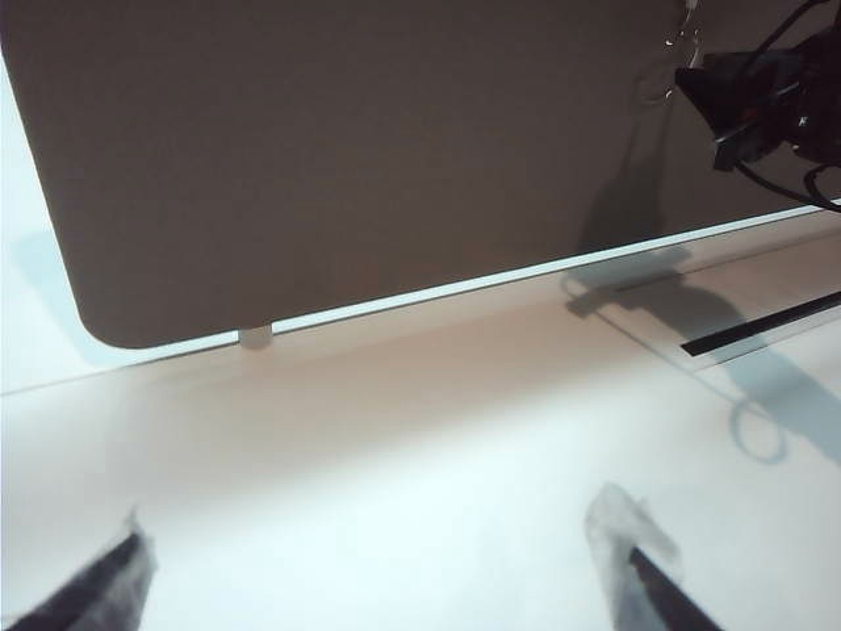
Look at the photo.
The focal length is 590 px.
The gripper must shift which way to line up with the earring at pixel 657,82, left or right?
=> The answer is right.
How much approach distance remains between the fingertips and the earring at pixel 657,82? No need to be exact.
=> About 16in.
